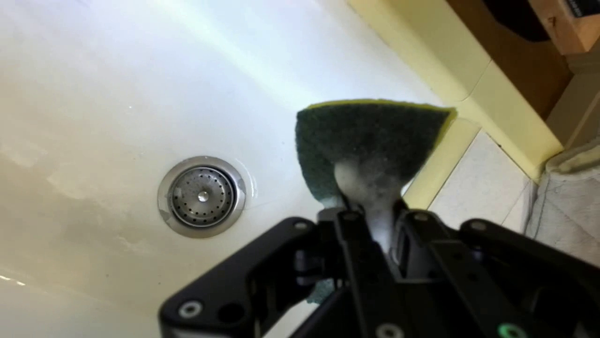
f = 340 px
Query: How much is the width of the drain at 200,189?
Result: The drain at 200,189 has a width of 4.3 inches.
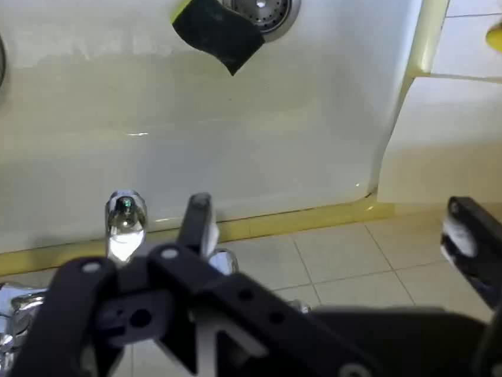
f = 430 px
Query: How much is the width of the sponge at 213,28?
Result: The sponge at 213,28 has a width of 2.6 inches.
